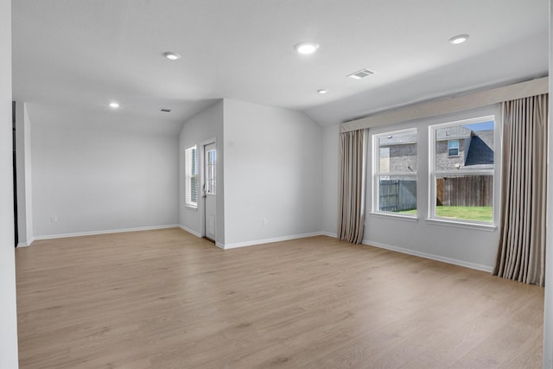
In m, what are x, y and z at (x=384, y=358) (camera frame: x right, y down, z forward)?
(0.74, 1.19, 1.93)

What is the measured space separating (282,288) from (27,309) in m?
2.47

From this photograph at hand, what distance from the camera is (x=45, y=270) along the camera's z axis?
387 cm

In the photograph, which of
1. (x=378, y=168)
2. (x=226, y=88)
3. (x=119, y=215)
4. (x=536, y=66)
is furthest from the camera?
(x=119, y=215)

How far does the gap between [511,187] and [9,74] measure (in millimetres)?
4616

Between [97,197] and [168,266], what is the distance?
12.0 ft

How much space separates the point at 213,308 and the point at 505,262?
3.52m

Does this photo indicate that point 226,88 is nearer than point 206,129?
Yes

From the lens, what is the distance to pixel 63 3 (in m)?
2.22

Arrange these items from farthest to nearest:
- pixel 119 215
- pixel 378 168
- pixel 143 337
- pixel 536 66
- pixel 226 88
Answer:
pixel 119 215 → pixel 378 168 → pixel 226 88 → pixel 536 66 → pixel 143 337

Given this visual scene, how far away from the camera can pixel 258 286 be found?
3230 mm

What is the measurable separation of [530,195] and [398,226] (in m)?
1.84

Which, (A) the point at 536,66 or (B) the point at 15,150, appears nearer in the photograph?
(A) the point at 536,66

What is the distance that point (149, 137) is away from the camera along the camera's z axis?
706 centimetres

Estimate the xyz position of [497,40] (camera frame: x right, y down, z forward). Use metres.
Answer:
(2.21, -1.44, 2.83)

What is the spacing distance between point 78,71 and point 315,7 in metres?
3.15

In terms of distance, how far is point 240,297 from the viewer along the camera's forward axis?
2.92 m

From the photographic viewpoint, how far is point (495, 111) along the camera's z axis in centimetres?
367

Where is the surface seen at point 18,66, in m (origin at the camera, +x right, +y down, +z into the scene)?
(-3.13, -1.44, 3.43)

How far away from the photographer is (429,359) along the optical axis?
1.91 m

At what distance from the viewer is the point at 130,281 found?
344 cm

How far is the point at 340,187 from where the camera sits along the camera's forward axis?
5758mm

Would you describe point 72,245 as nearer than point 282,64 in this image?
No
